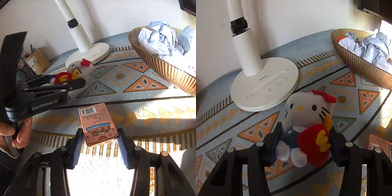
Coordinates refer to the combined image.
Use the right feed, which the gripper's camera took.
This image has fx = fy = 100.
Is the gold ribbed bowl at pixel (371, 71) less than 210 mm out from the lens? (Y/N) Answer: Y
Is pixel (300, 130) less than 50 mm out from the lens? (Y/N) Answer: N
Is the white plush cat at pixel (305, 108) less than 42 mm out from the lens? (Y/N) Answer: N
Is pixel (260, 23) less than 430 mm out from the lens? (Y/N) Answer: Y
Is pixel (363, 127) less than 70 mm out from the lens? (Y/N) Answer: N
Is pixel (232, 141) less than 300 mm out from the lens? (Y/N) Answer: Y
